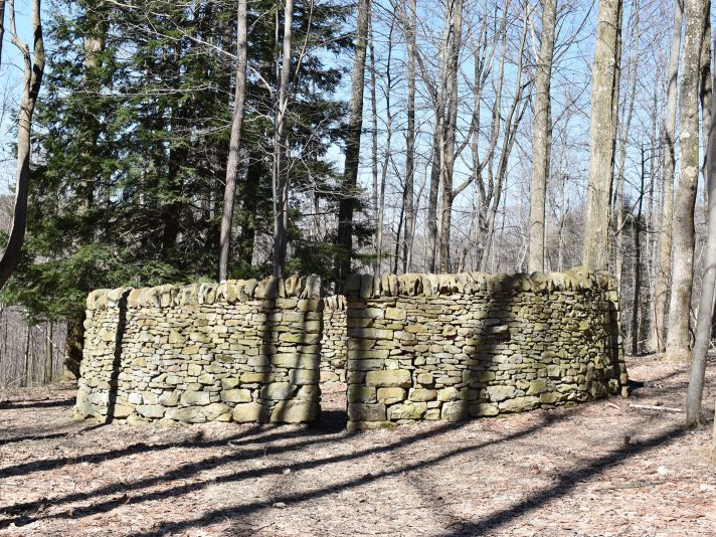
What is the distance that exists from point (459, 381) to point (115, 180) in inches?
362

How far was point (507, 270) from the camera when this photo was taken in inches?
1760

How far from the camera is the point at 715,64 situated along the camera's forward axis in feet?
22.8

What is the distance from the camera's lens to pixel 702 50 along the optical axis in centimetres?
1298

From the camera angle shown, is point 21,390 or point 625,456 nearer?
point 625,456

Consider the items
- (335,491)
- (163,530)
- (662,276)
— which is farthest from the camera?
(662,276)

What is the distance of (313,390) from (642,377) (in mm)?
6190

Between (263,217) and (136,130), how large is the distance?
3.27 m

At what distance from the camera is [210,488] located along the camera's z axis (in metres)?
6.31

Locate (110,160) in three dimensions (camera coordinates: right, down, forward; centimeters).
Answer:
(-513, -224, 1394)

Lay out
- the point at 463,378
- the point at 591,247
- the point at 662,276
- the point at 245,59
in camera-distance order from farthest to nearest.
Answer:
the point at 662,276, the point at 245,59, the point at 591,247, the point at 463,378

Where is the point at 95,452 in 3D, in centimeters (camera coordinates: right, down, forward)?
(-303, 211, 775)

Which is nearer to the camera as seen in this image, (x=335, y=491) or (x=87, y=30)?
(x=335, y=491)

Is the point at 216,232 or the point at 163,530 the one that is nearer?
the point at 163,530

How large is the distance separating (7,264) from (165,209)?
4.42 m

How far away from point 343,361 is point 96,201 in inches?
261

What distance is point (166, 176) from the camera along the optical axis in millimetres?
14436

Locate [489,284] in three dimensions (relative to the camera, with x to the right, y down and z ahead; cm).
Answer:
(174, 21, 907)

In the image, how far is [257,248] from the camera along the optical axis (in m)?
16.2

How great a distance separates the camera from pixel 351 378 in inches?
346

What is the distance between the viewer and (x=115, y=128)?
556 inches

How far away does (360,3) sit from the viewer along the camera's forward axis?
56.7ft

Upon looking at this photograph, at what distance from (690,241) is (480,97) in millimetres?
6327
